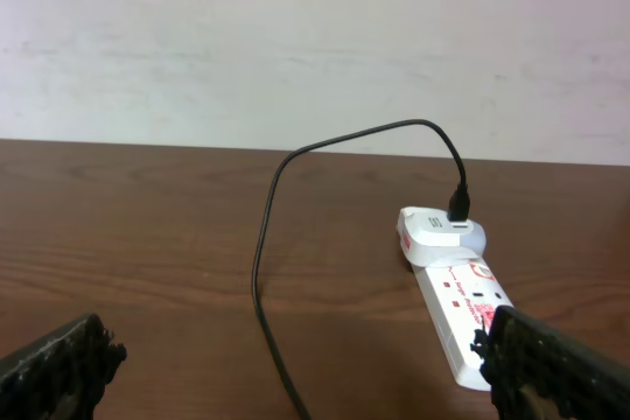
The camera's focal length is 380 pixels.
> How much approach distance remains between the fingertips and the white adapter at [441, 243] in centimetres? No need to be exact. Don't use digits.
twenty-two centimetres
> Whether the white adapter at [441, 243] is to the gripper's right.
yes
